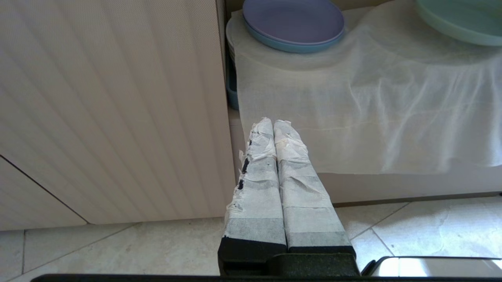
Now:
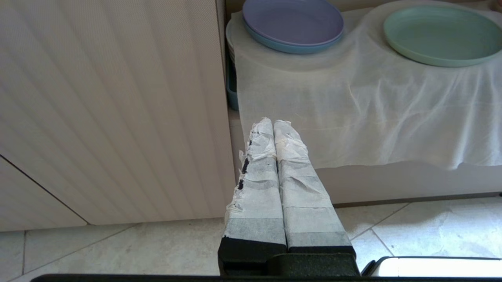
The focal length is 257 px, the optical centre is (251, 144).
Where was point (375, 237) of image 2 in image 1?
[375, 236]
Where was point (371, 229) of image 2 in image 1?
[371, 229]
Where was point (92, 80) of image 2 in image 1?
[91, 79]
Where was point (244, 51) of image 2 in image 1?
[244, 50]
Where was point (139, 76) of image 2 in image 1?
[138, 75]
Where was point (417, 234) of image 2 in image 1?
[417, 234]
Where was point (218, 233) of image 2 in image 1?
[218, 232]
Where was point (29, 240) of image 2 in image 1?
[29, 239]
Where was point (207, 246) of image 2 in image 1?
[207, 246]
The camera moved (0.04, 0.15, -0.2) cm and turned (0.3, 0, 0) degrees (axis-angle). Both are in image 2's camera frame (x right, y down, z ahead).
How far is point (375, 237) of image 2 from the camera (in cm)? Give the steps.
Same point in image 1: (375, 236)
Lens distortion: small
Without the rotation = (375, 236) rotated by (-0.3, 0, 0) degrees = (375, 238)
Parallax in y = 238 - 237 = 1 px, too small to triangulate
Estimated depth ≈ 71.8 cm
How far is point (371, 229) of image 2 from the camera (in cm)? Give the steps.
Same point in image 1: (371, 229)
Lens distortion: small
Without the rotation = (371, 229) rotated by (-0.3, 0, 0) degrees = (371, 230)
Parallax in y = 230 - 229 = 1 px, too small to triangulate
Estimated depth ≈ 73.3 cm
